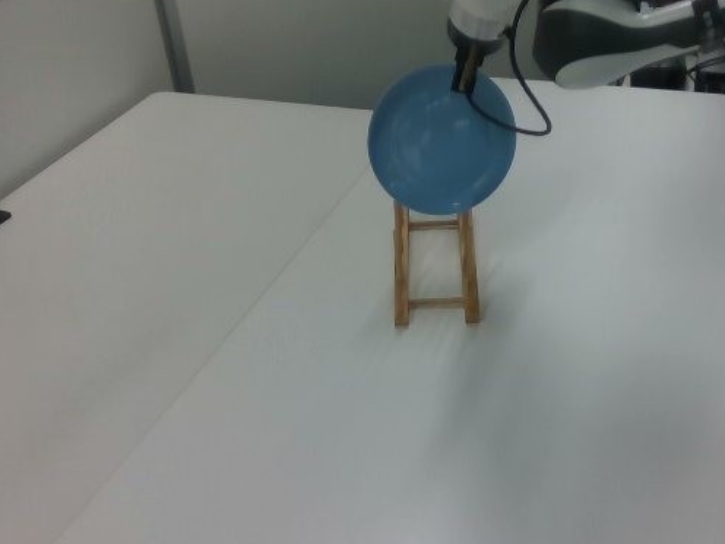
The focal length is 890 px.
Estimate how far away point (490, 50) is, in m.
1.025
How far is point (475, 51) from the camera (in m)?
1.027
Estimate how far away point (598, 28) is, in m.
0.831
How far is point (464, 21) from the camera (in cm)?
95.7
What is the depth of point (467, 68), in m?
1.061
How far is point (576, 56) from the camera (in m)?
0.844
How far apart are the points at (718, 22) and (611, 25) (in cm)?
9.4
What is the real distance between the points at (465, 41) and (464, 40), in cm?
0.2
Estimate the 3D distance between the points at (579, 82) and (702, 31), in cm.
12.0
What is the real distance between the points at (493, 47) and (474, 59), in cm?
3.2
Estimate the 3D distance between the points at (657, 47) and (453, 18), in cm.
23.9
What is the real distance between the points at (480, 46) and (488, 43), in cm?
1.1
